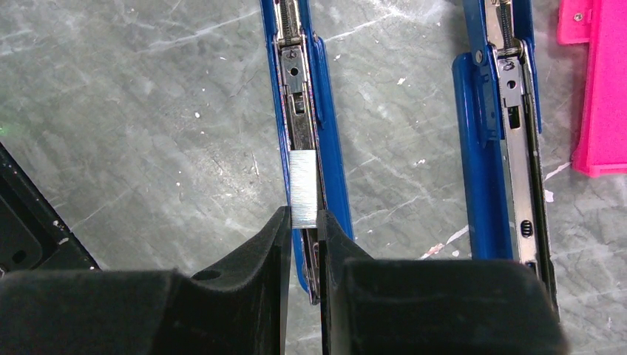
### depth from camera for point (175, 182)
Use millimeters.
around 199 mm

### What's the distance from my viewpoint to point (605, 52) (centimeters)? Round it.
around 15 cm

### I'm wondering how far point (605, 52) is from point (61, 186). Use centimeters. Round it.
around 32 cm

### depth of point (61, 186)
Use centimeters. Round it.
around 21 cm

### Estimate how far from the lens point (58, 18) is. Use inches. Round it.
around 8 in

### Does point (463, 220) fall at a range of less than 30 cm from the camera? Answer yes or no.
yes

